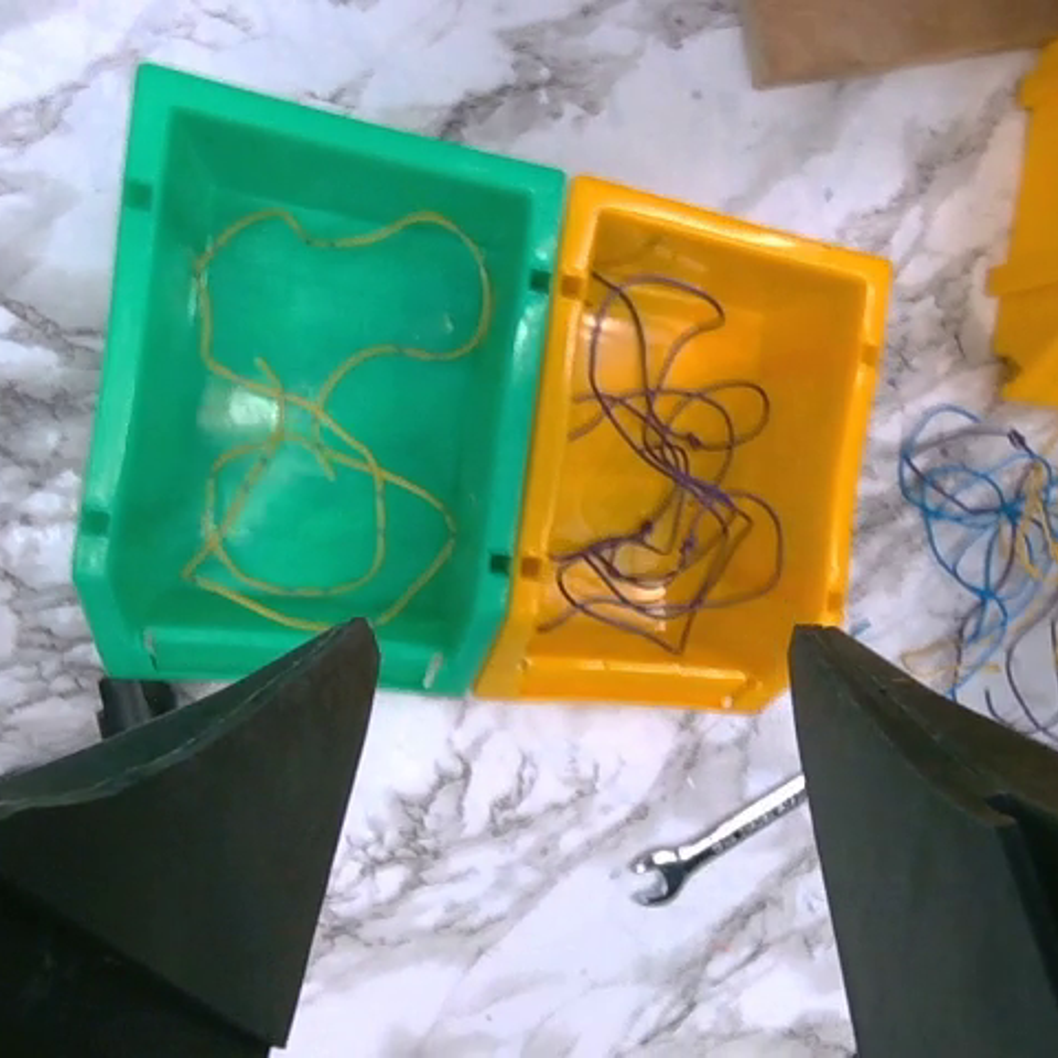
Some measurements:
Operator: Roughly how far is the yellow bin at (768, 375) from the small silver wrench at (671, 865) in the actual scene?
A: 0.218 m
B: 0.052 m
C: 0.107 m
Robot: A
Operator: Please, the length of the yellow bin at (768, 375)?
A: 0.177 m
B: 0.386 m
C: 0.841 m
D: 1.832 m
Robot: A
